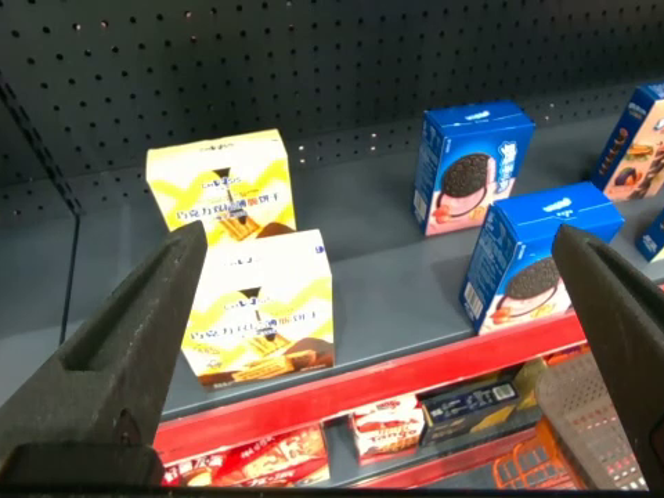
[request] I want to know how far pixel <354, 33> is from the camera.
A: 25 centimeters
B: 53 centimeters
[reply] B
[request] Pixel <639, 51> is how far from the camera?
A: 31 centimeters
B: 67 centimeters
[reply] B
[request] Which of these is closer to the viewer: pixel <0, 237> or pixel <62, 419>?
A: pixel <62, 419>
B: pixel <0, 237>
[reply] A
[request] Pixel <544, 251> is it farther from camera than pixel <62, 289>?
A: No
B: Yes
[reply] A
[request] depth from camera for pixel <364, 285>
A: 17 centimeters
B: 30 centimeters
C: 51 centimeters
D: 10 centimeters
[reply] C
[request] Please determine how far apart pixel <364, 285> and pixel <62, 289> are.
A: 33 centimeters
B: 15 centimeters
[reply] A
[request] Pixel <544, 251> to pixel <354, 33>, how far?
A: 23 centimeters
B: 34 centimeters
[reply] B
[request] If I drew a straight line from pixel <62, 419> to pixel <0, 237>, how long would it be?
A: 40 centimeters
B: 60 centimeters
C: 91 centimeters
[reply] B
